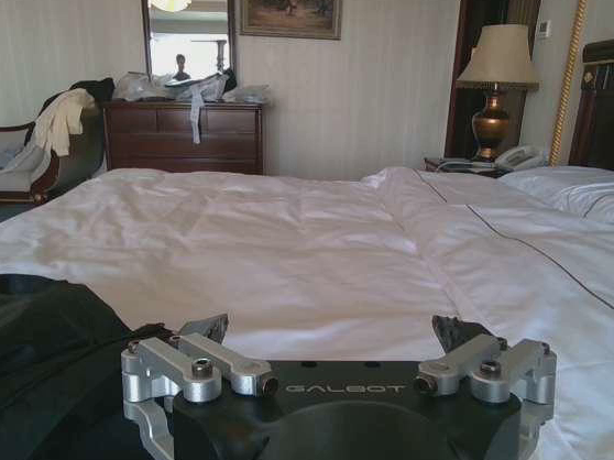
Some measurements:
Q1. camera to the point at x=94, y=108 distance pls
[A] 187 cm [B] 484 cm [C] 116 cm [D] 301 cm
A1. D

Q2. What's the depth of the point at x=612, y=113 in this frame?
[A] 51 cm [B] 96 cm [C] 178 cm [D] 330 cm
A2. C

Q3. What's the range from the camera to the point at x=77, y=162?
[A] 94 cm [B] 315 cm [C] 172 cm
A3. B

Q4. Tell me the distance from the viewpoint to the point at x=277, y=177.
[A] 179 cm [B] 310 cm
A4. A

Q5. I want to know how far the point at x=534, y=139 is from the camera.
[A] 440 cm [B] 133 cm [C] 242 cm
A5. C

